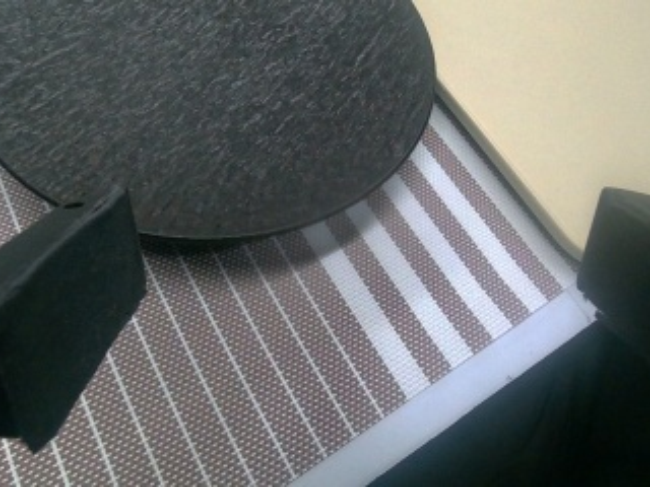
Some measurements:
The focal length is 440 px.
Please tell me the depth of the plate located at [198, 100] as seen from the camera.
7.9 in

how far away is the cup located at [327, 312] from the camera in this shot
cup not visible

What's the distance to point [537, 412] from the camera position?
6.9 in

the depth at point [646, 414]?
7.1 in

